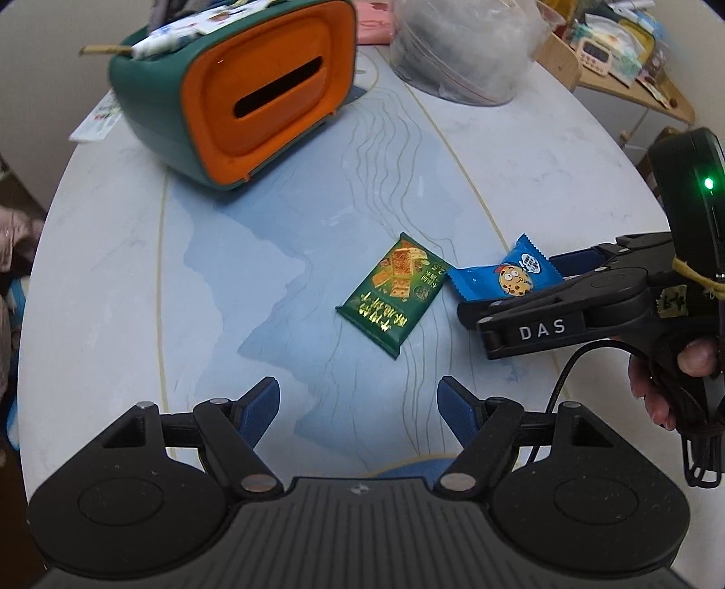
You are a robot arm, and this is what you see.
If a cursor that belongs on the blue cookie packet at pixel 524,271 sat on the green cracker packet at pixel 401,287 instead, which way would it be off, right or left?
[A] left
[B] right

A

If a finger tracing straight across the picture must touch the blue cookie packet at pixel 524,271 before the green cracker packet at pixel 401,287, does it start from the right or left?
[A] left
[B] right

B

